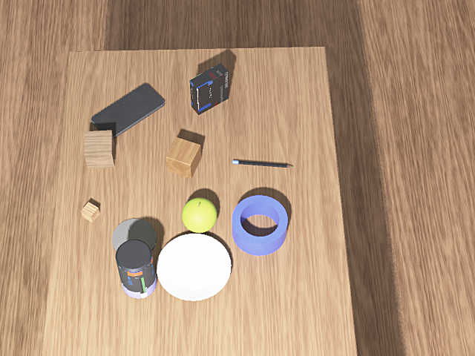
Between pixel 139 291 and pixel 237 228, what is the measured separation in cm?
22.4

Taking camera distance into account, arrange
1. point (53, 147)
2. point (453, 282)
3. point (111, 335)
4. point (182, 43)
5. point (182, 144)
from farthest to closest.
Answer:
1. point (182, 43)
2. point (53, 147)
3. point (453, 282)
4. point (182, 144)
5. point (111, 335)

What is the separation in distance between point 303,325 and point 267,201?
0.826ft

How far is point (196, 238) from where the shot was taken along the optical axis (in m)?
1.743

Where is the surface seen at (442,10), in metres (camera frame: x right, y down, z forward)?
(0.667, -0.544, 2.918)

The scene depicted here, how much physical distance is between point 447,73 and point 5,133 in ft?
4.446

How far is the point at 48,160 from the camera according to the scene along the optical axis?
260.5cm

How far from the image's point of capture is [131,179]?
72.26 inches

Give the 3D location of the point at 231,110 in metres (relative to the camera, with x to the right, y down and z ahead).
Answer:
(-0.012, -0.144, 1.928)

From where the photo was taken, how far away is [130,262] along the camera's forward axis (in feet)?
5.252

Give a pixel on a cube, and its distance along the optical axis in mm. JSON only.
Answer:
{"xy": [90, 212], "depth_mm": 1766}

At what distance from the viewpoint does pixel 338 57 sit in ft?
9.230

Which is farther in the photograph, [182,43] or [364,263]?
[182,43]

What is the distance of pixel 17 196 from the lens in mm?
2542

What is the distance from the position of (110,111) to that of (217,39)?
39.42 inches

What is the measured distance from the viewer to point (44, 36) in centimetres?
285.3

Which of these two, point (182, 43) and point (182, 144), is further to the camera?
point (182, 43)

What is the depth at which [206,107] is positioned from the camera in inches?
75.44
